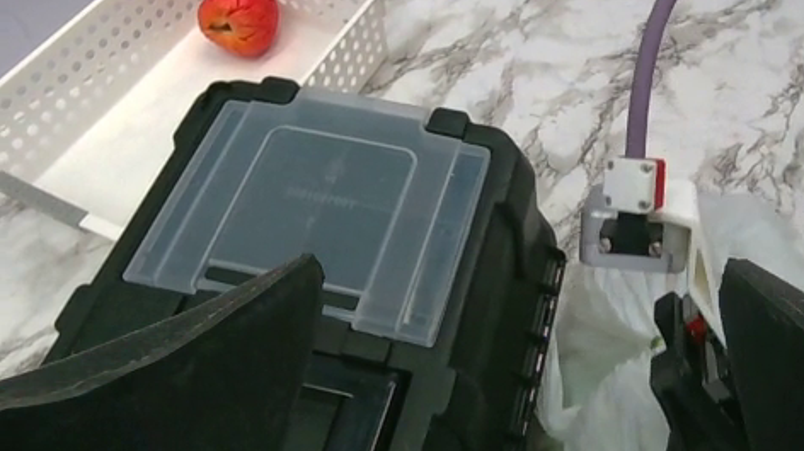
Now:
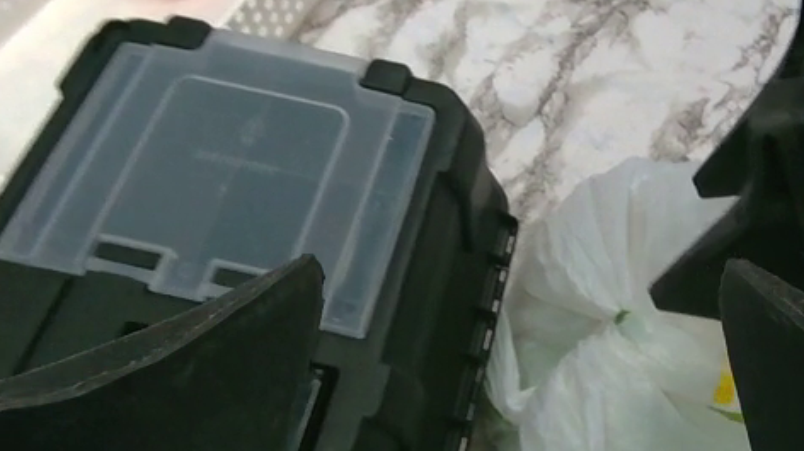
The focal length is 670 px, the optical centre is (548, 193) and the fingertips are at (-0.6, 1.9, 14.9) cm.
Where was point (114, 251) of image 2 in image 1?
[221, 273]
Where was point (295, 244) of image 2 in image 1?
[373, 267]
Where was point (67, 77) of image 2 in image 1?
[178, 130]
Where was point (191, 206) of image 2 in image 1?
[284, 236]
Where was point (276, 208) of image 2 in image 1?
[356, 236]
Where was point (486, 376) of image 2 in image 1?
[536, 397]
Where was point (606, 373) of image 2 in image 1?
[640, 395]
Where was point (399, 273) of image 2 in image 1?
[462, 291]
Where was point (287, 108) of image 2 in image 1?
[363, 151]
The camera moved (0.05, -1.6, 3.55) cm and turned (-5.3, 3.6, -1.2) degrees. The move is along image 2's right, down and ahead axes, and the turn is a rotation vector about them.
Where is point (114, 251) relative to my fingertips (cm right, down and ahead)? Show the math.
In image 1: (221, 273)
Lens distortion: small
Without the rotation = (221, 273) rotated by (5.3, -3.6, 1.2) degrees = (168, 205)
Disparity in x = 168 - 114 = 54 px
Pixels from centre = 168 - 548 = -380 px
Depth = (focal length * move right - pixels from centre * move ahead) / disparity = (670 * 0.05 - (-380) * 3.55) / 54 = (33.5 - (-1349)) / 54 = 1382.5 / 54 = 25.6 cm
Right of the camera ≈ -16.8 cm
Down from the camera ≈ 2.2 cm
Offset = (right, down, depth) - fingertips = (-16.8, 2.2, 25.6) - (-0.6, 1.9, 14.9) = (-16.2, 0.3, 10.7) cm
Is that point where the fingertips would close? no
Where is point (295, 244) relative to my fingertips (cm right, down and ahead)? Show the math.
In image 1: (373, 267)
Lens distortion: small
Without the rotation = (373, 267) rotated by (5.3, -3.6, 1.2) degrees = (327, 201)
Disparity in y = 201 - 244 = -43 px
Pixels from centre = 201 - 193 = 8 px
Depth = (focal length * move down - pixels from centre * move ahead) / disparity = (670 * (-1.6) - 8 * 3.55) / (-43) = (-1072 - 28.4) / (-43) = -1100.4 / (-43) = 25.6 cm
Right of the camera = (x - centre x) * depth / focal length = (295 - 548) * 25.6 / 670 = -9.7 cm
Down from the camera = (y - centre y) * depth / focal length = (244 - 193) * 25.6 / 670 = 1.9 cm
Offset = (right, down, depth) - fingertips = (-9.7, 1.9, 25.6) - (-0.6, 1.9, 14.9) = (-9.1, 0.0, 10.7) cm
Is that point where the fingertips would close? no
